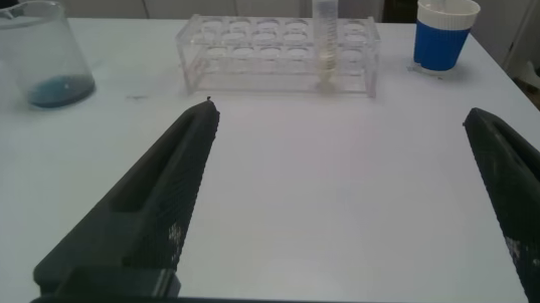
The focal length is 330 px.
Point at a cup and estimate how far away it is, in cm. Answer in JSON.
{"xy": [447, 12], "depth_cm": 43.5}
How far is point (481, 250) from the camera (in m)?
0.25
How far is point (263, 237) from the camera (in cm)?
26.1
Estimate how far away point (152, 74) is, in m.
0.45
